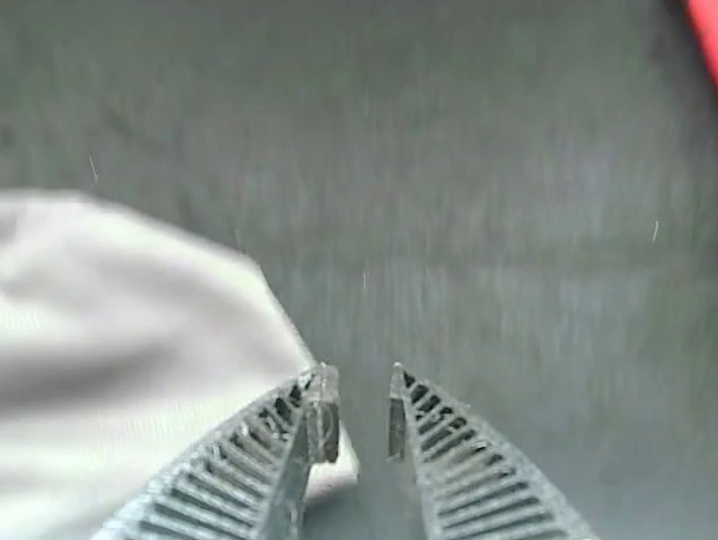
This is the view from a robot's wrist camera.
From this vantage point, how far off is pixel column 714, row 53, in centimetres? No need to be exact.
Roughly 21 centimetres.
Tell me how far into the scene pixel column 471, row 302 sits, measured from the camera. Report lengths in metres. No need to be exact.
Approximately 0.17 metres.
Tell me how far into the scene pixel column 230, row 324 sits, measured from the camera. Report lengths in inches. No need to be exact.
Maybe 7 inches.
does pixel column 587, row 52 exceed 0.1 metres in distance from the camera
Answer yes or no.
Yes
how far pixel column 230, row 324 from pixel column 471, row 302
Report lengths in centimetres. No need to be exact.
It comes to 7 centimetres.
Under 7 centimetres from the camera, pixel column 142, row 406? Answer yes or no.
No
